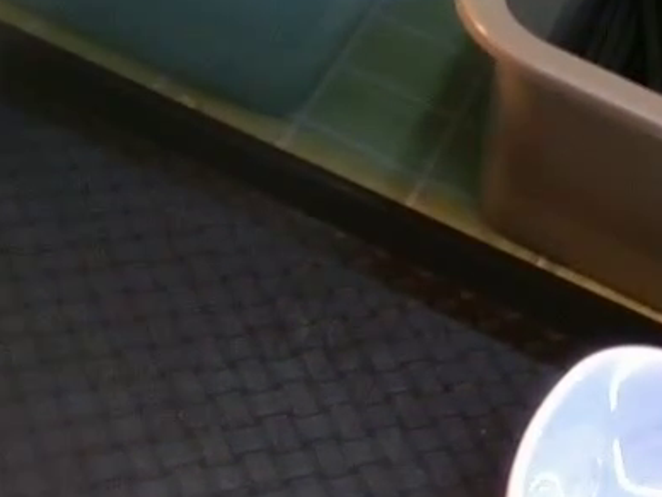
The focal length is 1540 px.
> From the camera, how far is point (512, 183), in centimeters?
46.9 cm
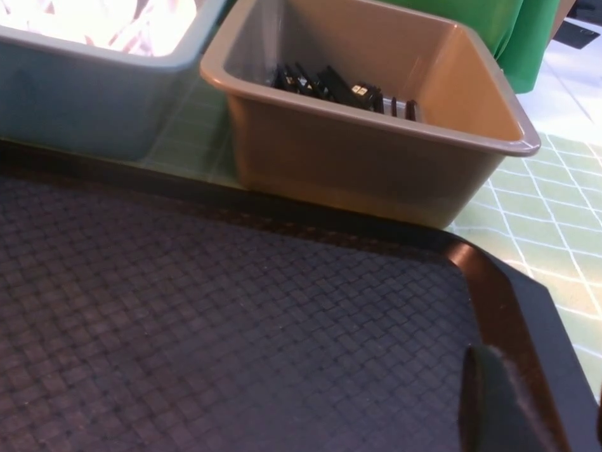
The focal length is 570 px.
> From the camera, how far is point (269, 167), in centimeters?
38.2 cm
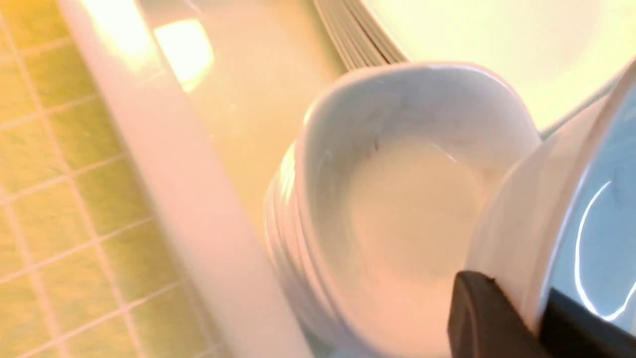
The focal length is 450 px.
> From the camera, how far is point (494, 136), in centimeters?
23.6 cm
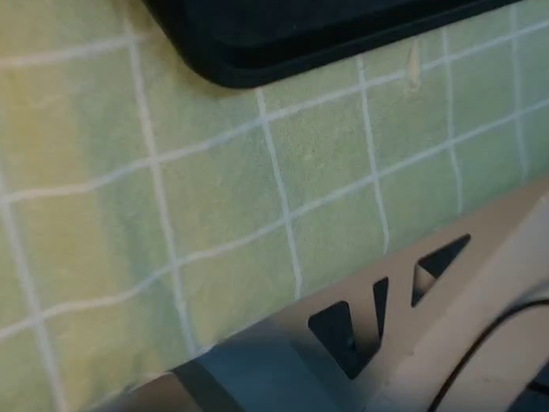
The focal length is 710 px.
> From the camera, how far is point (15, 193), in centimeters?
22.5 cm
